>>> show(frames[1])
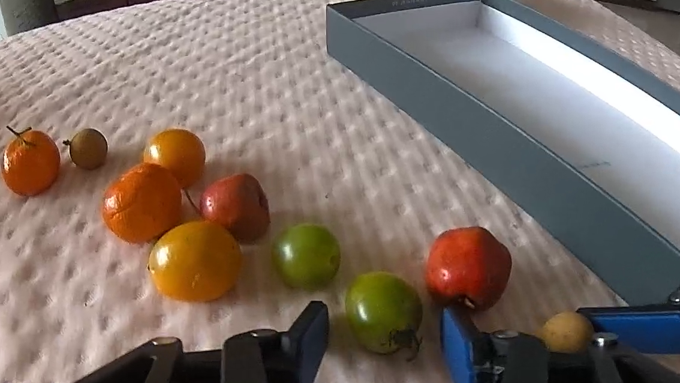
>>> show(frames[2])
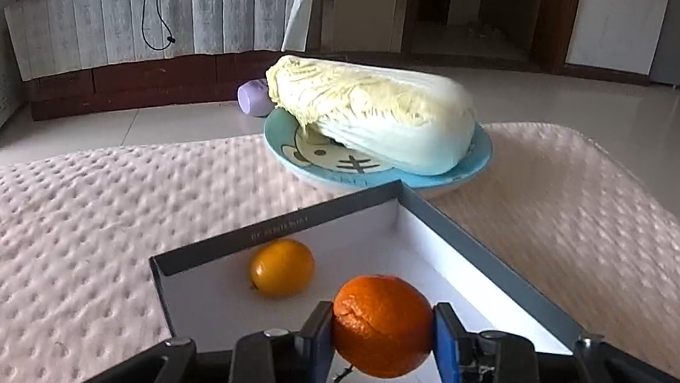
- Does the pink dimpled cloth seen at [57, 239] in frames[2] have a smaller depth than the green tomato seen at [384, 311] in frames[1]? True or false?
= false
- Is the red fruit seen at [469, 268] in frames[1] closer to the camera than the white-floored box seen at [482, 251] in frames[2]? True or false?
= true
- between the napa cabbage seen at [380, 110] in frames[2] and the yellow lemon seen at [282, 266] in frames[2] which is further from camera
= napa cabbage
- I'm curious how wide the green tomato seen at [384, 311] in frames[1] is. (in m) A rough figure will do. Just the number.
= 0.03
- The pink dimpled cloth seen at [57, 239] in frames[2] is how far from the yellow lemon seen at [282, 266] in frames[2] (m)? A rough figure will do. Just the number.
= 0.20
